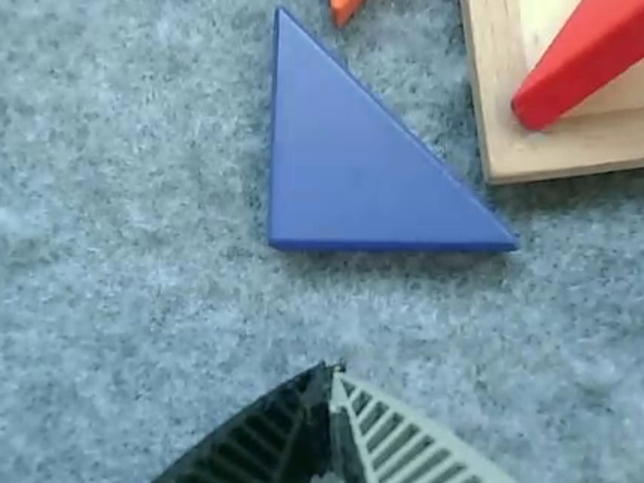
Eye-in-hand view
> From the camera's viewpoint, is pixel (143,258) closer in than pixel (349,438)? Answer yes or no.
No
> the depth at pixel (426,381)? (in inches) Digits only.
5.1
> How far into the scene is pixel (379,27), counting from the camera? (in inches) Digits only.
5.6
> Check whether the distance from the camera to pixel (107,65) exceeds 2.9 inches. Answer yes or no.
Yes
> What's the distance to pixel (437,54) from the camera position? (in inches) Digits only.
5.5
